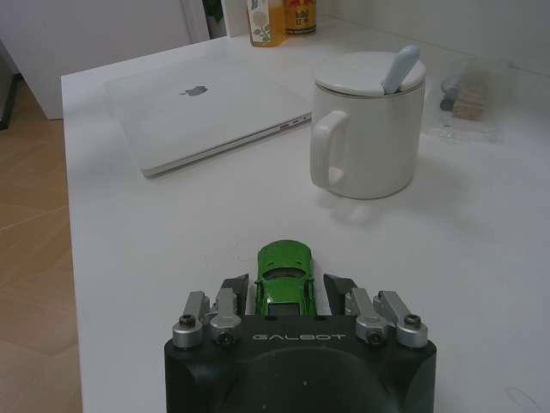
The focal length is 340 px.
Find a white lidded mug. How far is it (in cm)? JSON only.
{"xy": [369, 125], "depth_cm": 23.4}
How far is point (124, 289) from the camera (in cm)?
23.2
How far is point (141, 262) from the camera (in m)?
0.249
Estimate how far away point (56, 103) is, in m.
2.107
